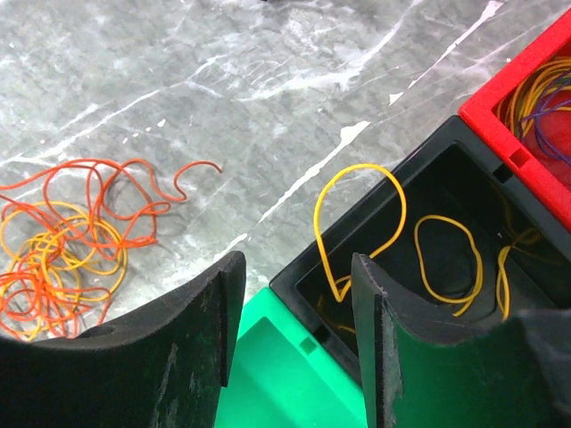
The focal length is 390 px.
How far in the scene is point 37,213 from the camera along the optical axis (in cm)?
30.4

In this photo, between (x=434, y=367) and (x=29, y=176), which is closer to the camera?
(x=434, y=367)

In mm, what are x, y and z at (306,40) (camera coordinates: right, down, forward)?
(15, -119, 264)

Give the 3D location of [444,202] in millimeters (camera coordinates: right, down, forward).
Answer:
(104, -7, 244)

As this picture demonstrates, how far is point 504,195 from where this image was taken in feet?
0.563

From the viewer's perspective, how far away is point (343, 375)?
0.597ft

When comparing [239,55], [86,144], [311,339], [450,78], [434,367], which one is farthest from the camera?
[86,144]

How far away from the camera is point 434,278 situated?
0.804 feet

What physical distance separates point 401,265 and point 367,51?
0.145m

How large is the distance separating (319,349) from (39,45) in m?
0.303

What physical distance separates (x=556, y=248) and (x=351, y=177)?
128mm

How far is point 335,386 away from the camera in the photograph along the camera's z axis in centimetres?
18.3

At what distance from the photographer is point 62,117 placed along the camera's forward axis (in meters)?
0.300

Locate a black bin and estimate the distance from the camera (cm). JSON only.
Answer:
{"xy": [442, 143], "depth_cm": 17.2}

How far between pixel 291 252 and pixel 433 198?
10.1 centimetres

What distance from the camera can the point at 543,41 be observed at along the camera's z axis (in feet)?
0.539

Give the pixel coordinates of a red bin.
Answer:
(552, 174)

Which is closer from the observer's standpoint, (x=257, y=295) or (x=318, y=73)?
(x=257, y=295)

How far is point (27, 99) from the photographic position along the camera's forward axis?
305 mm
